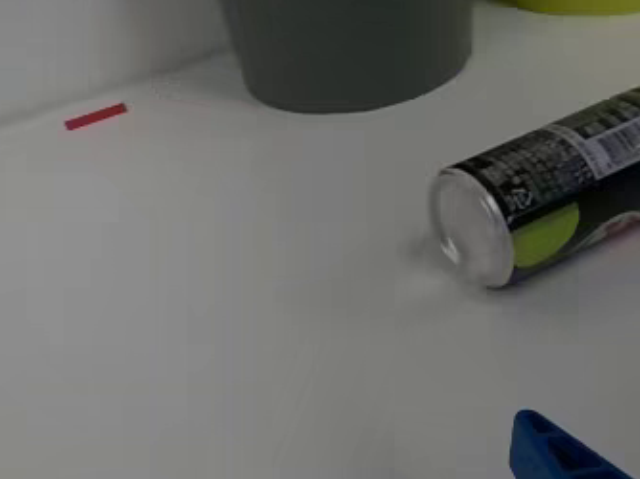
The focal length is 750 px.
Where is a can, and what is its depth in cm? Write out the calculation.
Location: (539, 198)
Endpoints: (544, 127), (593, 242)
Size in pixels = √((593 − 544)² + (242 − 127)²) = 125 px
Physical size ≈ 5.1 cm
Depth = focal length × physical size / size in pixels = 750 × 5.1 / 125 = 30.6 cm
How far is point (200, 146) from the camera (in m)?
0.47
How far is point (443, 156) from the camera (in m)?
0.41
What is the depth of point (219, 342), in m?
0.32
